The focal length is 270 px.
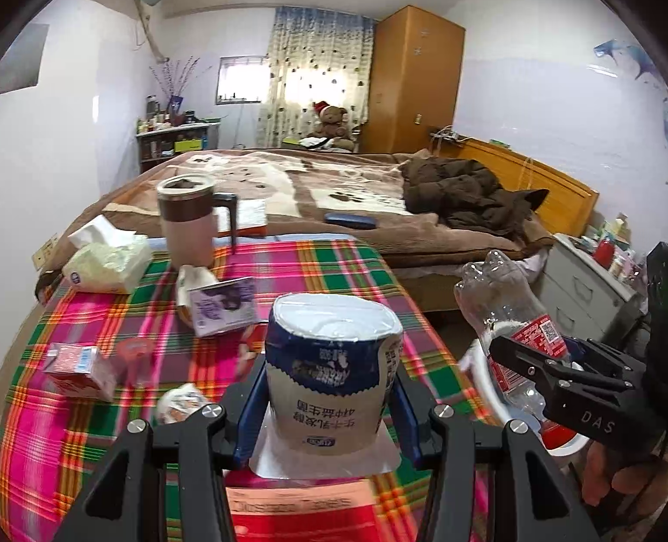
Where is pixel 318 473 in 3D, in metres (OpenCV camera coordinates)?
(-0.005, 0.077, 0.080)

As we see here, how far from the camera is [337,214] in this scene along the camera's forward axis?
0.768m

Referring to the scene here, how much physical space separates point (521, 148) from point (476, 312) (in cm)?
169.2

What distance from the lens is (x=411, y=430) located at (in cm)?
6.9

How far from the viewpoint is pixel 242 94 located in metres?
2.045

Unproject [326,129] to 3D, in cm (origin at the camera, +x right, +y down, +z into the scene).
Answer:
(-6.5, -136.6, 230.5)

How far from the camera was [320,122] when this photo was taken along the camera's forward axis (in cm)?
231.7

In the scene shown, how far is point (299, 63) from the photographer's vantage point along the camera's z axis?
194.8cm

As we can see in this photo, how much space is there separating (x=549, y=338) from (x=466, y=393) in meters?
0.145

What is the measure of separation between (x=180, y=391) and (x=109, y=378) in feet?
0.307

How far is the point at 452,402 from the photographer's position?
231mm

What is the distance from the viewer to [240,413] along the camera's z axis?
0.070 m

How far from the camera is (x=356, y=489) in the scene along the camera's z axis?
0.143 metres

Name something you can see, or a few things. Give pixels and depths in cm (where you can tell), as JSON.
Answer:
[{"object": "small red carton", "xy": [77, 370]}, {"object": "upside-down yogurt cup", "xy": [330, 370], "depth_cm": 7.6}, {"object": "plaid-covered desk", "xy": [322, 261], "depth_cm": 42.1}, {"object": "purple carton", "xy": [224, 305], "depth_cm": 24.8}, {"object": "tissue pack", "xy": [108, 261], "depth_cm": 26.6}]

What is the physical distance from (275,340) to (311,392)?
21mm

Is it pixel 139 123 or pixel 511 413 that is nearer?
pixel 511 413

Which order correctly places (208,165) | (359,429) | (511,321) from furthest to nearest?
(208,165), (511,321), (359,429)

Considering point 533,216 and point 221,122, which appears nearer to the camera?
point 533,216
